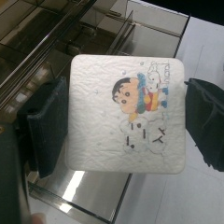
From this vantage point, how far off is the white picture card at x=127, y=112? I'd estimate 9.3 cm.
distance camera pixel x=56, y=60 Around 15.2 cm.
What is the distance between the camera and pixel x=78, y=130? 9.3 cm.
